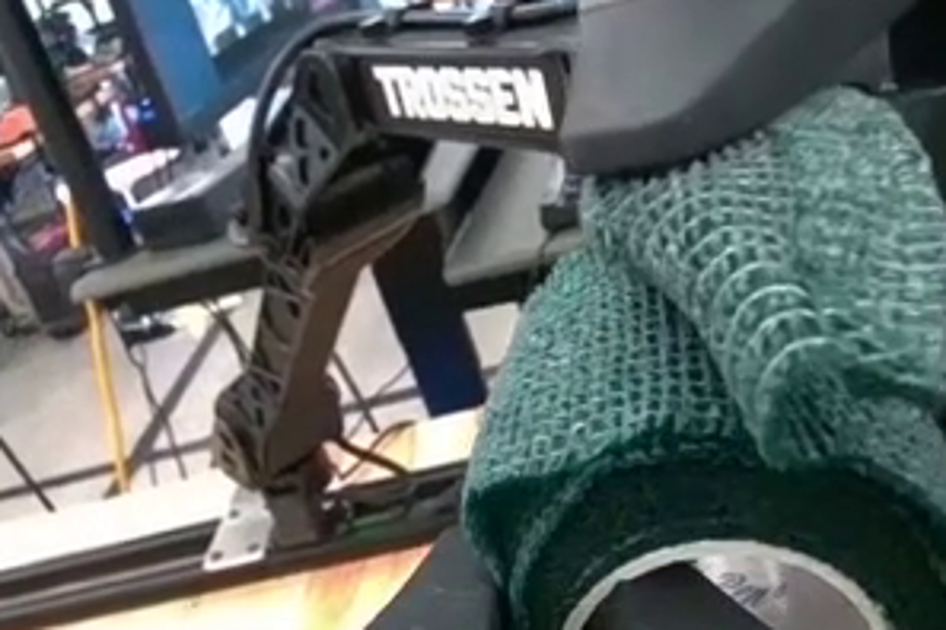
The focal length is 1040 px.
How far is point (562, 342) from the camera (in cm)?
10.3
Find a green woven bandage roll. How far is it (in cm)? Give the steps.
Location: (724, 389)
Edge pixels: (466, 508), (937, 425)
Size in pixels = √((937 − 466)² + (508 − 425)²) = 478 px
Physical size ≈ 4.4 cm
Distance = focal length × physical size / size in pixels = 1040 × 4.4 / 478 = 9.6 cm
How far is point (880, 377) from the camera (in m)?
0.083
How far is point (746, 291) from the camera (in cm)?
8.5
